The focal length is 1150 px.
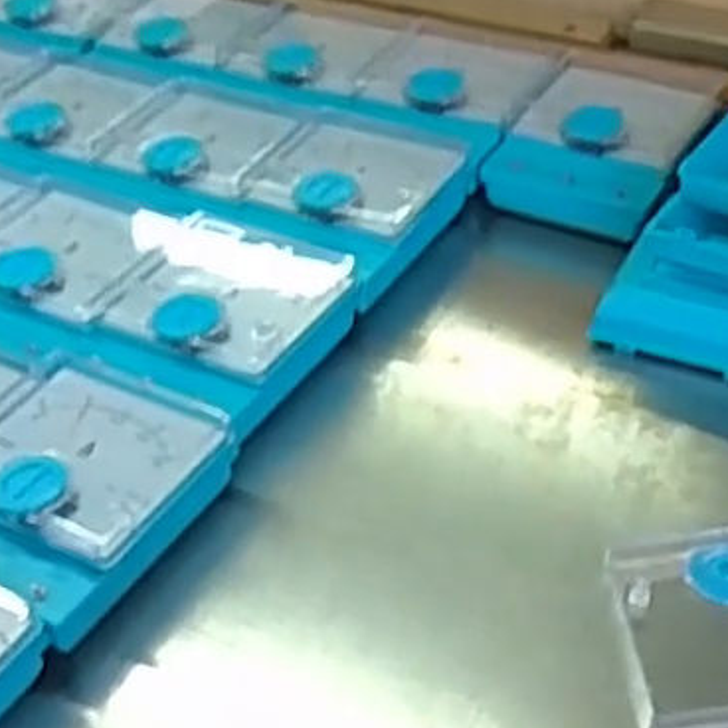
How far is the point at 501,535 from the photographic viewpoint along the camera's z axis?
18.85 inches

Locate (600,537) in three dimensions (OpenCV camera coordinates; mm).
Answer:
(100, 73, 471)

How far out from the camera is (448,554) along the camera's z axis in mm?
476

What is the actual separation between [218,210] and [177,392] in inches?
5.35

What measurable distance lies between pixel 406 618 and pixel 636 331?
195 millimetres

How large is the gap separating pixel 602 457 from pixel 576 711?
0.13m

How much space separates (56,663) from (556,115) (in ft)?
1.29

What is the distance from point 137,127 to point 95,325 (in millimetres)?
173

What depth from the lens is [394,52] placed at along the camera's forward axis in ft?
2.39

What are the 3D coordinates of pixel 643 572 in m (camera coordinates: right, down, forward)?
(0.114, 0.084, 0.451)

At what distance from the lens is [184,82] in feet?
2.40

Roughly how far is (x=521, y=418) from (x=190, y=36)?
374 mm

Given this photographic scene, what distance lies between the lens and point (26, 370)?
1.768 ft

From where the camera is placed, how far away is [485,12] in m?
0.78

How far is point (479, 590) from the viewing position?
0.46 m

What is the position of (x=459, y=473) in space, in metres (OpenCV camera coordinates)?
(0.043, 0.050, 0.510)

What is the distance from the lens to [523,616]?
1.467 ft

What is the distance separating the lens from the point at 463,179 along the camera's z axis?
646mm
